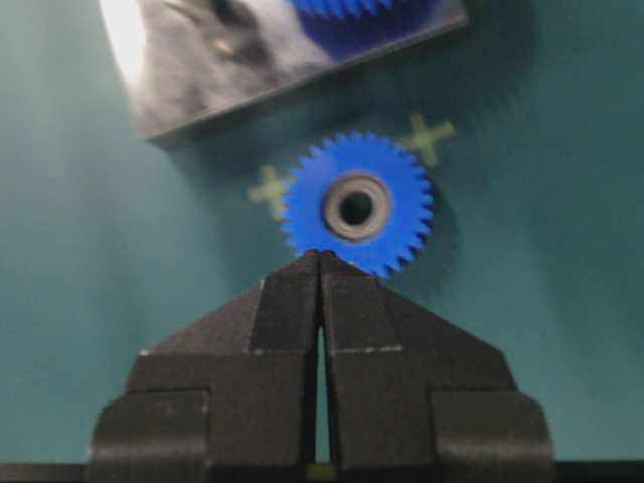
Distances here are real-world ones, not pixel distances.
* **measured distance the point at x=547, y=190 to the point at x=182, y=32:** 17.1cm.
* **the point at x=72, y=223 observed depth:** 32.2cm.
* **the point at x=182, y=32 compared to the point at x=99, y=29, nearer:** The point at x=182, y=32.
* **est. distance the point at x=506, y=235 to the point at x=99, y=29:** 22.6cm.
* **the point at x=506, y=235 distance to camera:** 27.7cm.
* **the point at x=251, y=113 depth from viewpoint:** 30.7cm.
* **depth at the point at x=547, y=190:** 27.5cm.
